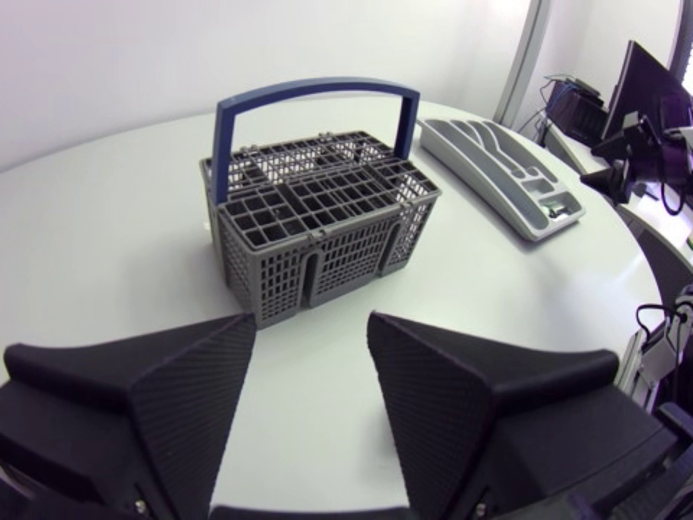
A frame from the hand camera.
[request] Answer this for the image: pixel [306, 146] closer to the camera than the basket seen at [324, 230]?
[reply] no
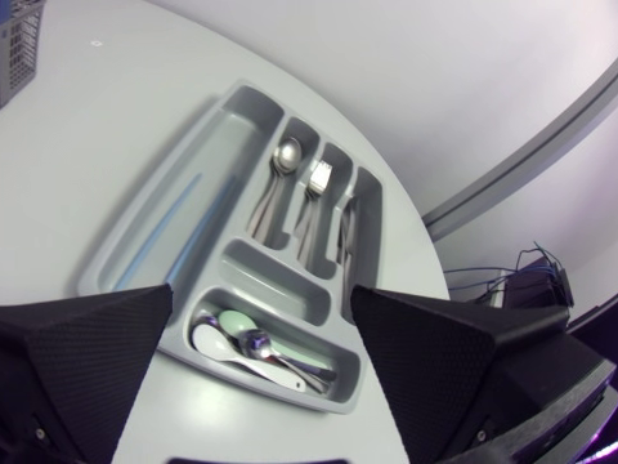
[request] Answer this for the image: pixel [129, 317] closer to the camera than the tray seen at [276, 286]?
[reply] yes
